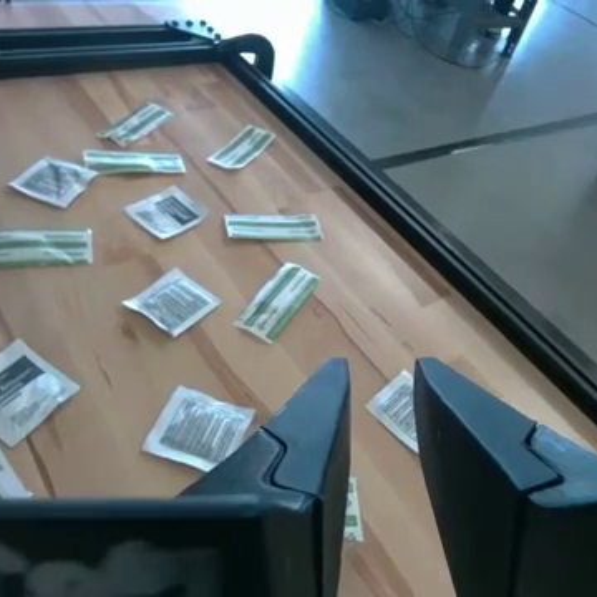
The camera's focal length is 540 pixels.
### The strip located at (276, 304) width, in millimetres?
Maybe 37 mm.

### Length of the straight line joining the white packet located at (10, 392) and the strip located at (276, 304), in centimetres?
Looks like 19 cm.

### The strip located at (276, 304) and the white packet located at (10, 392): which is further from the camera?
The strip is the more distant one.

